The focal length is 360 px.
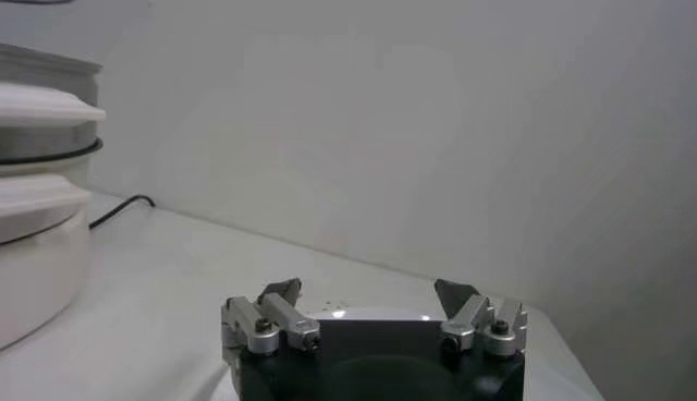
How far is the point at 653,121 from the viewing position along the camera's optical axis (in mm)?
453

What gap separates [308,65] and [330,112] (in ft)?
0.246

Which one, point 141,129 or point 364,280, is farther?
point 141,129

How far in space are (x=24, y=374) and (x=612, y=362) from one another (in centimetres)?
69.9

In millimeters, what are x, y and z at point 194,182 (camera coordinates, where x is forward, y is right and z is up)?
(601, -268, 33)

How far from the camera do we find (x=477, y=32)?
46.9cm

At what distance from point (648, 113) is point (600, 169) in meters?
0.085

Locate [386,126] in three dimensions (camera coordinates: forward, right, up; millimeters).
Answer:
(520, 49, 109)

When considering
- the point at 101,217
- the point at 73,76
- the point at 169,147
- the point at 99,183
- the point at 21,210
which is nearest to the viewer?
the point at 21,210

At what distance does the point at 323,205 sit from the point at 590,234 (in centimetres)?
38.9

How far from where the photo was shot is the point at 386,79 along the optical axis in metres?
0.506

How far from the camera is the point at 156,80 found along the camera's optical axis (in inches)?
22.81

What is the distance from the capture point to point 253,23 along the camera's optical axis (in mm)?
529

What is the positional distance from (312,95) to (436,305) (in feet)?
1.150

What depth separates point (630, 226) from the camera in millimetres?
486

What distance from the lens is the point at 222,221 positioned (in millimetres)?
604

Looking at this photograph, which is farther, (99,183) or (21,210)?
(99,183)

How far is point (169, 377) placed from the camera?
0.282 meters

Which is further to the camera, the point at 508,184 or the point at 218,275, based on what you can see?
the point at 508,184

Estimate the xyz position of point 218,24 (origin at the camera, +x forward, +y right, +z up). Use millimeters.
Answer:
(540, -205, 270)

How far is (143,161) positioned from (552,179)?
0.652 metres

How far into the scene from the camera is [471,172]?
0.510 meters

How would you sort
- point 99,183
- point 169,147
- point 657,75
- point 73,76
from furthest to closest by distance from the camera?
point 99,183 → point 169,147 → point 657,75 → point 73,76
